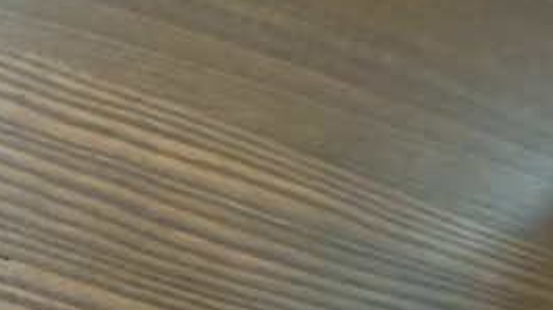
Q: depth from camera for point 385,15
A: ~32.9 centimetres
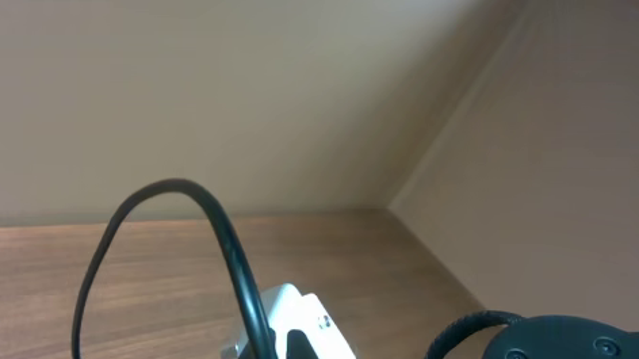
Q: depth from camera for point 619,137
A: ~86.4 centimetres
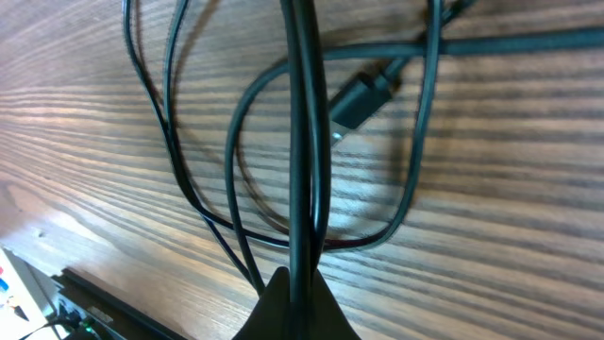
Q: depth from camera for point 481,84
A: ~8.2 centimetres
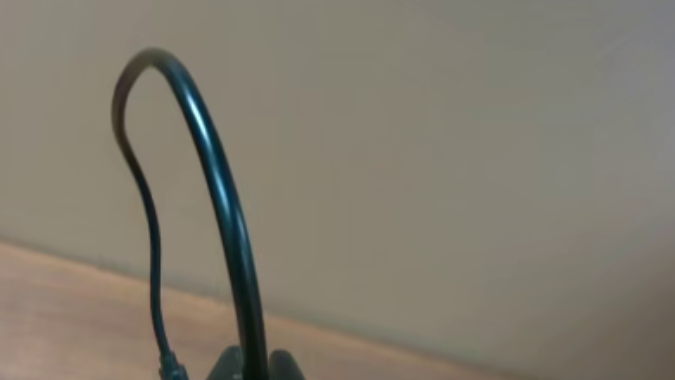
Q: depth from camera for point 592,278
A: ~82.1 centimetres
